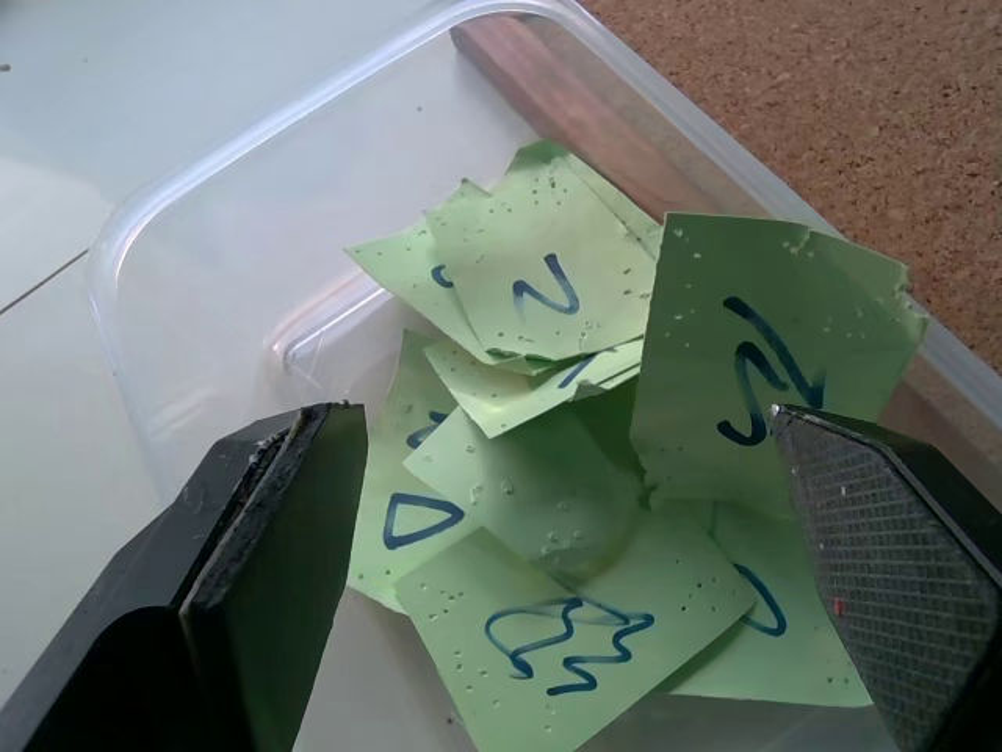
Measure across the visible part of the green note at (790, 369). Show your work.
Real span ~ 4.4 cm
Opposite edges: (645, 346), (894, 386)
Span in the image = sqrt((894 - 645)**2 + (386 - 346)**2) = 252 px
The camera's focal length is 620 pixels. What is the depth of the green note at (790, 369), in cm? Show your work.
Distance from the camera = focal length * real span / span in the image = 620 * 4.4 / 252 = 10.8 cm
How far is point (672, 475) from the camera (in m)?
0.138
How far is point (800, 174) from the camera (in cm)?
18.3
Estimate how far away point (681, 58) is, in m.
0.207
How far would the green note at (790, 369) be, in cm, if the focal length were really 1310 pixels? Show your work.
Distance from the camera = focal length * real span / span in the image = 1310 * 4.4 / 252 = 22.9 cm
